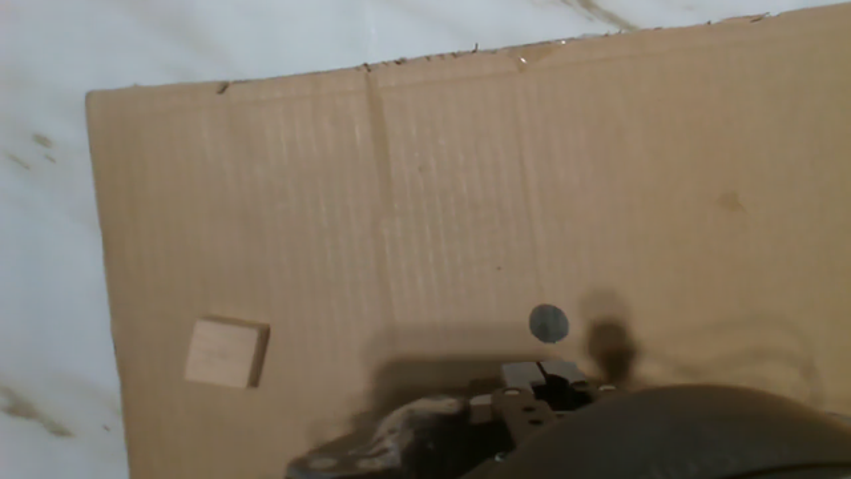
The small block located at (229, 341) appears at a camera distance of 321 millimeters.
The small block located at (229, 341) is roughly 39 millimeters across.
